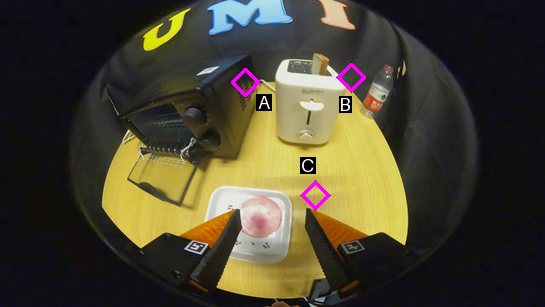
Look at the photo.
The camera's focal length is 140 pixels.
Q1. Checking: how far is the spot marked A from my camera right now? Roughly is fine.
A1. around 27 centimeters

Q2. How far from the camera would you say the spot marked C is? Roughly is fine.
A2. around 24 centimeters

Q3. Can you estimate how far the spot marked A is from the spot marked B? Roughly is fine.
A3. around 55 centimeters

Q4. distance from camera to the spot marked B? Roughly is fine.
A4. around 49 centimeters

